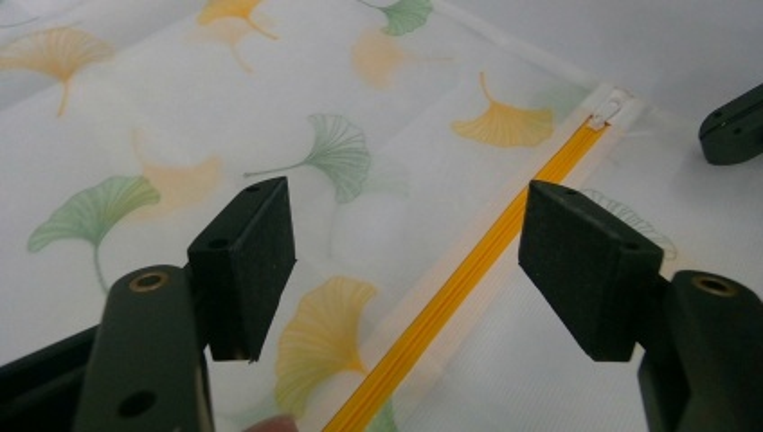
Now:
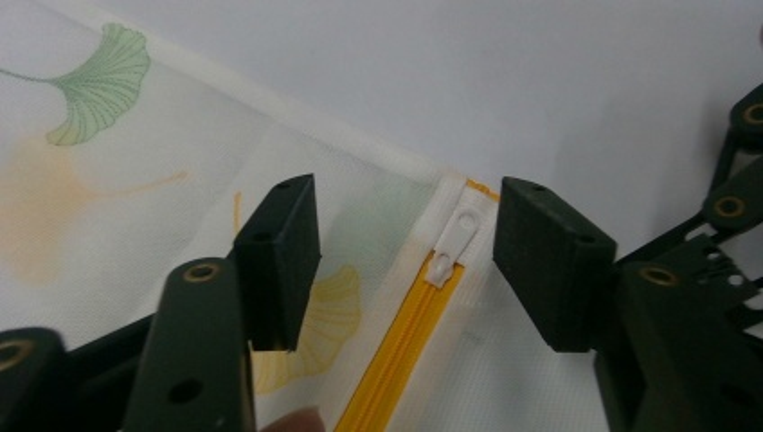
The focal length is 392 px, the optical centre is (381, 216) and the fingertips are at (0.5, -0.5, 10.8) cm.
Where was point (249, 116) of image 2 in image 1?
[484, 41]
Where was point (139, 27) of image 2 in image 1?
out of view
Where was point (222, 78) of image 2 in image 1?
[470, 22]
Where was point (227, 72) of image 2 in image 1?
[473, 20]
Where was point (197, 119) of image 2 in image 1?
[457, 37]
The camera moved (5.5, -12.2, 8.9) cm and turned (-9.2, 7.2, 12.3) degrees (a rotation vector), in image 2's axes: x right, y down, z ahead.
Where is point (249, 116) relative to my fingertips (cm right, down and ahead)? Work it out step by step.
Same point in image 1: (484, 41)
Lens distortion: small
Without the rotation = (484, 41) rotated by (9.2, -7.2, -12.3) degrees = (391, -51)
Parallax in y = -51 − 116 = -167 px
Pixels from centre = -51 − 216 = -267 px
Depth = (focal length × move down − pixels from centre × move ahead) ÷ parallax = (392 × (-12.2) − (-267) × 8.9) ÷ (-167) = (-4782.4 − (-2376.3)) ÷ (-167) = -2406.1 ÷ (-167) = 14.4 cm
Right of the camera = (x − centre x) × depth ÷ focal length = (249 − 381) × 14.4 ÷ 392 = -4.8 cm
Down from the camera = (y − centre y) × depth ÷ focal length = (116 − 216) × 14.4 ÷ 392 = -3.7 cm
From the fingertips = (right, down, depth) − fingertips = (-4.8, -3.7, 14.4) − (0.5, -0.5, 10.8) = (-5.3, -3.2, 3.6) cm
Would closing now pinch that exact spot? no
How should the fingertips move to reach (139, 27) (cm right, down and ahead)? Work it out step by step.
Same point in image 1: out of view, so can't triangulate
Estimated depth ≈ 15.5 cm
Right of the camera = (x − centre x) × depth ÷ focal length = (139 − 381) × 15.5 ÷ 392 = -9.6 cm
Down from the camera = (y − centre y) × depth ÷ focal length = (27 − 216) × 15.5 ÷ 392 = -7.5 cm
From the fingertips = (right, down, depth) − fingertips = (-9.6, -7.5, 15.5) − (0.5, -0.5, 10.8) = (-10.1, -7.0, 4.7) cm
Would closing now pinch that exact spot? no
